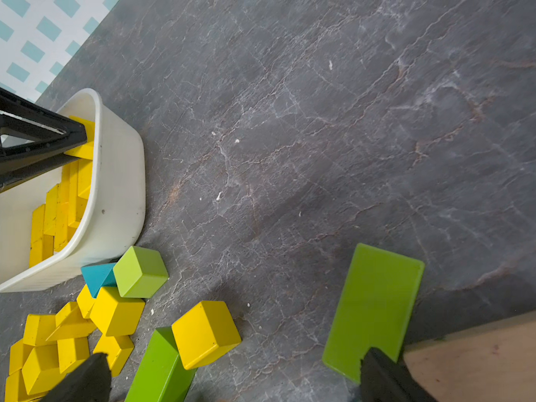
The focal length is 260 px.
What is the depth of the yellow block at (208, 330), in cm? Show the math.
Real size ≈ 4.0 cm
Edges: (177, 345), (232, 320)
Apparent size = √((232 − 177)² + (345 − 320)²) = 60 px
Distance from the camera = focal length × real size ÷ apparent size = 260 × 4.0 ÷ 60 = 17.3 cm
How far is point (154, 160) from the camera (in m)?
0.280
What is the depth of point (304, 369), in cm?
15.6
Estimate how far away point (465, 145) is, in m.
0.138
